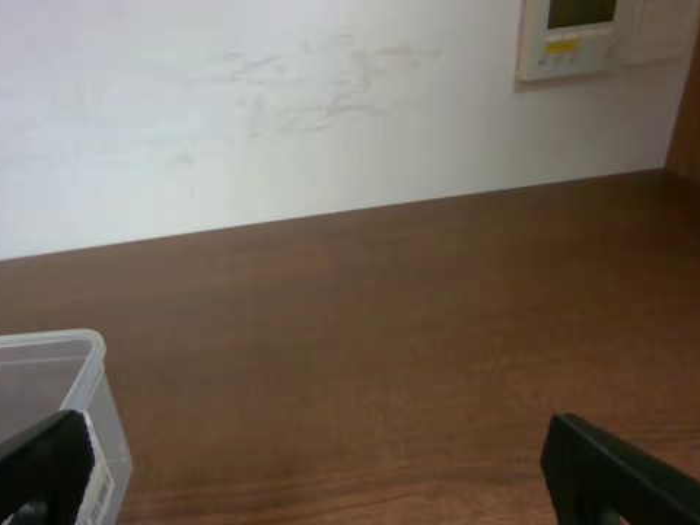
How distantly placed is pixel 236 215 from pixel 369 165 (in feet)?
0.611

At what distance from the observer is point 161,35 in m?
0.511

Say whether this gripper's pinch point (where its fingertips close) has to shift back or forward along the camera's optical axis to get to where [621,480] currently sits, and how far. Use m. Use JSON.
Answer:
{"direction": "back", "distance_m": 0.020}

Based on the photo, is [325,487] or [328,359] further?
[328,359]

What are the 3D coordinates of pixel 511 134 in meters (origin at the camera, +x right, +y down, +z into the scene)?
(0.209, -0.167, 0.636)

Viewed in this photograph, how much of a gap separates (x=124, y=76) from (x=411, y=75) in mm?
338

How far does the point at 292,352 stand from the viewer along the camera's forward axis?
388mm

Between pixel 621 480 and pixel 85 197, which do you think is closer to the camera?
pixel 621 480

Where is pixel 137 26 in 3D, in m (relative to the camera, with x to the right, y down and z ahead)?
(-0.235, -0.261, 0.502)

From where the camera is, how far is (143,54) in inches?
20.30

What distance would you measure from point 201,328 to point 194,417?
4.28 inches

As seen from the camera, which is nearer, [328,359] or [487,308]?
[328,359]

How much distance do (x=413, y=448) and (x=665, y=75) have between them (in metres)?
0.609

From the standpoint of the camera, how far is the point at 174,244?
1.925 feet

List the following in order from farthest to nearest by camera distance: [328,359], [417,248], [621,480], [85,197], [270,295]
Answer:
[85,197], [417,248], [270,295], [328,359], [621,480]

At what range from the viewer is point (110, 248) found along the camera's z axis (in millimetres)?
591

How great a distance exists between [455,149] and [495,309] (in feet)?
0.923

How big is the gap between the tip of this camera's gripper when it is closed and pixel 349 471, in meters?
0.212

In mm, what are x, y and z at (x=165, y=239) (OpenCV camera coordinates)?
(-242, -30, 602)

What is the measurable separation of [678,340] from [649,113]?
1.333ft

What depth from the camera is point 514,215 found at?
597 millimetres

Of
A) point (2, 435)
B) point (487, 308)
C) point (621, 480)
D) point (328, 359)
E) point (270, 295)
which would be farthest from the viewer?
point (270, 295)

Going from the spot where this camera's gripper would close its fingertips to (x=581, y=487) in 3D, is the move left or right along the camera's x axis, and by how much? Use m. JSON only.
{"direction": "right", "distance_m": 0.048}

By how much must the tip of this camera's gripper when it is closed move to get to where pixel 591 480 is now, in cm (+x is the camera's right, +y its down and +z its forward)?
(4.8, 0.2, -1.3)

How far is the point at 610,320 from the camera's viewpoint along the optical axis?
1.320 feet

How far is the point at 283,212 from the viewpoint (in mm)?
630

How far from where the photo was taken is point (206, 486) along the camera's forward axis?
0.280 m
